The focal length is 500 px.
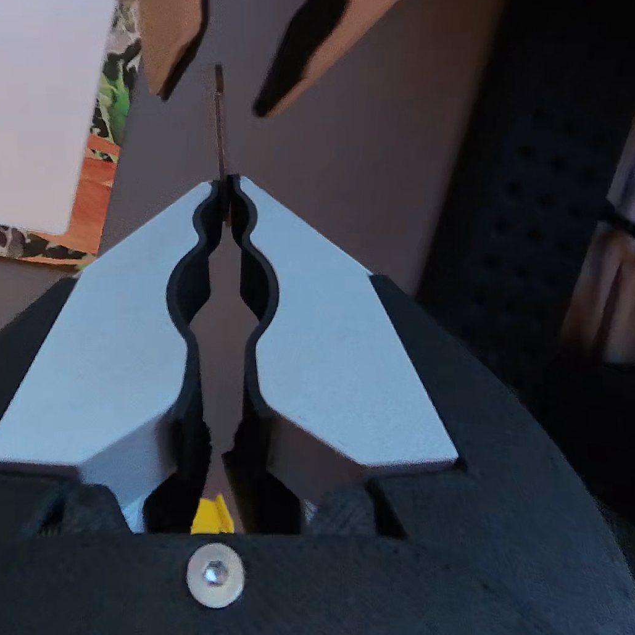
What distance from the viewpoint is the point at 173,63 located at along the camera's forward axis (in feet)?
0.354

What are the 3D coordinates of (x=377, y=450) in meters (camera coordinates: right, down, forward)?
(0.007, 0.017, 0.072)

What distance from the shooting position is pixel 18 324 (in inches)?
3.12

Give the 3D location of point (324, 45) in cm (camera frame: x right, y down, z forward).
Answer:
(0.1, -6.6, 11.4)

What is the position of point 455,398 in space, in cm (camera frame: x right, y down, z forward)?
(1.9, 1.1, 8.0)

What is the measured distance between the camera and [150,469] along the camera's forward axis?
0.238ft

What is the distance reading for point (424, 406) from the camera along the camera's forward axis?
0.079 metres

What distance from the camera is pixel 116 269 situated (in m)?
0.092

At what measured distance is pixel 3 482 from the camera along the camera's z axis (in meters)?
0.061

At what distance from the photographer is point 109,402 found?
7.1cm

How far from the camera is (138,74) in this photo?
0.210m

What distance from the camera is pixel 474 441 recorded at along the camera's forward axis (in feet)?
0.247
